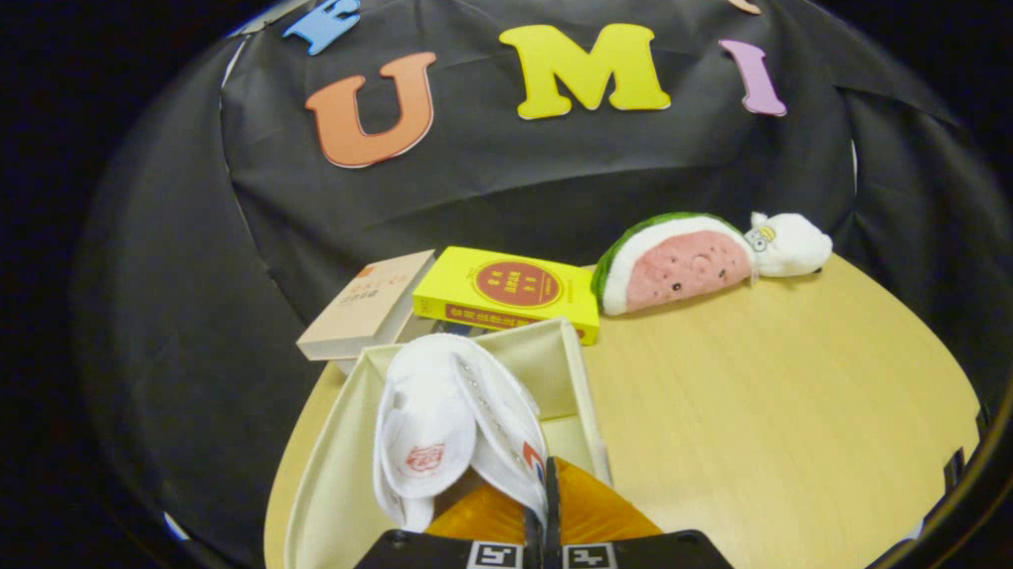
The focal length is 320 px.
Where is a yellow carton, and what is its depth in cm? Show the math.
Location: (492, 290)
Endpoints: (422, 278), (597, 307)
Size in the image = √((597 - 422)² + (307 - 278)²) = 177 px
Real size ≈ 26.9 cm
Depth = focal length · real size / size in the image = 320 · 26.9 / 177 = 48.6 cm
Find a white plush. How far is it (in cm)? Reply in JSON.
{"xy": [793, 245], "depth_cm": 46.2}
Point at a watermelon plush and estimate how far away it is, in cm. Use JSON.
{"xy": [683, 255], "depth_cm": 45.2}
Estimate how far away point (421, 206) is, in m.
0.649
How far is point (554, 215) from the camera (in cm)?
70.6
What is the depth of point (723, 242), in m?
0.461
